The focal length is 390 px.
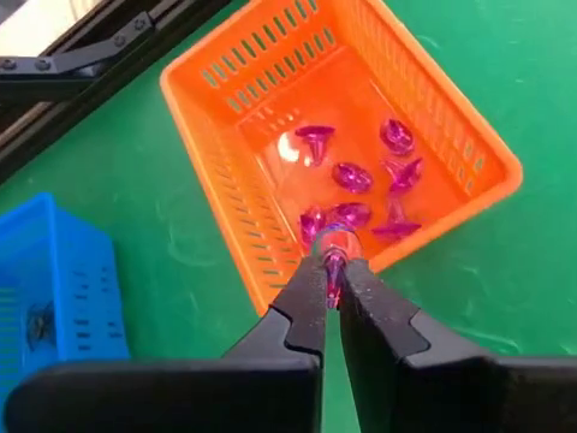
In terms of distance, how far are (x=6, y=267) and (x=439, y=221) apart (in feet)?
0.90

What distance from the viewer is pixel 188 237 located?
9.93 inches

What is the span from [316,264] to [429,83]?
102mm

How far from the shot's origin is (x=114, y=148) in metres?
0.30

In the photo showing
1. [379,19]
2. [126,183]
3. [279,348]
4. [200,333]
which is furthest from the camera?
[126,183]

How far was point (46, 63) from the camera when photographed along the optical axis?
0.28 m

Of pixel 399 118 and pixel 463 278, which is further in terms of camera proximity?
pixel 399 118

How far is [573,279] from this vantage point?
0.17 m

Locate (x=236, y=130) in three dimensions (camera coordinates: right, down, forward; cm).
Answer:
(-3.3, -5.4, 24.8)

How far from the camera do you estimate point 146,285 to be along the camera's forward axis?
256 millimetres

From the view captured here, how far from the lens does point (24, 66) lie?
0.27m

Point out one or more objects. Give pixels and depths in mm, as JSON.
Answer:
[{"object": "small pinkish-purple trinket", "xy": [334, 255], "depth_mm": 102}]

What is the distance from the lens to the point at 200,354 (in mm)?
228

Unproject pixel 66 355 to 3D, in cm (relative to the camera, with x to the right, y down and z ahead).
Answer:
(-10.6, 6.7, 19.1)

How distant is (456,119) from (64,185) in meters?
0.29

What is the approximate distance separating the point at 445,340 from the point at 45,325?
0.956ft

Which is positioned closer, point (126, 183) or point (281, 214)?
point (281, 214)

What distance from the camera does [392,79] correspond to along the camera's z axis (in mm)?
198
